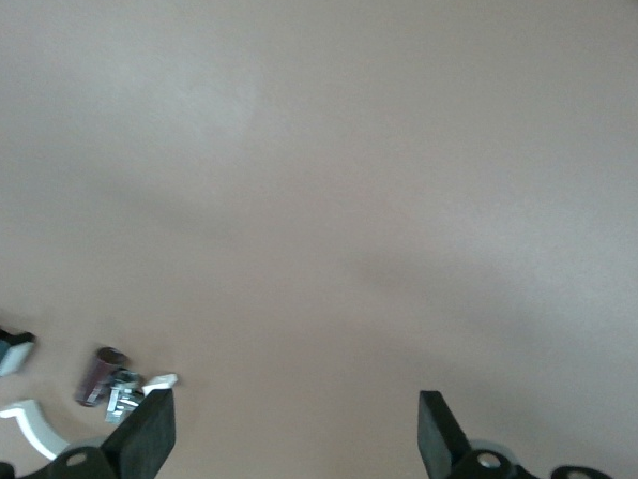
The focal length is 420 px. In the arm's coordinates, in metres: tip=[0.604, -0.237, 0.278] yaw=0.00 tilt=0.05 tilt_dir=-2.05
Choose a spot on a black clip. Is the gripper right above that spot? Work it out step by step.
Black clip: at (3, 349)
Spot straight below the gripper: (319, 279)
Gap right in the picture ≈ -0.339 m
Gap up in the picture ≈ -0.067 m
Picture right, in the arm's axes = (cos(yaw), sin(yaw)) = (cos(0.00), sin(0.00)) = (1.000, 0.000)
Picture up, in the arm's axes = (-sin(yaw), cos(yaw)) = (0.000, 1.000)
Move = gap right × picture right + gap up × picture up = -0.339 × (1.000, 0.000) + (-0.067) × (0.000, 1.000) = (-0.339, -0.067) m
Goal = tip + move = (0.604, -0.237) + (-0.339, -0.067) = (0.265, -0.304) m
Distance to move = √((-0.339)² + (-0.067)²) = 0.346 m
Lined up (within 0.02 m)? 0.346 ≥ 0.02, so no
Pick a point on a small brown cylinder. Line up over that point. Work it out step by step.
Small brown cylinder: at (103, 374)
Spot straight below the gripper: (319, 279)
Gap right in the picture ≈ -0.235 m
Gap up in the picture ≈ -0.096 m
Picture right, in the arm's axes = (cos(yaw), sin(yaw)) = (cos(0.00), sin(0.00)) = (1.000, 0.000)
Picture up, in the arm's axes = (-sin(yaw), cos(yaw)) = (0.000, 1.000)
Move = gap right × picture right + gap up × picture up = -0.235 × (1.000, 0.000) + (-0.096) × (0.000, 1.000) = (-0.235, -0.096) m
Goal = tip + move = (0.604, -0.237) + (-0.235, -0.096) = (0.369, -0.333) m
Distance to move = √((-0.235)² + (-0.096)²) = 0.254 m
Lined up before the move (within 0.02 m)? 0.254 ≥ 0.02, so no
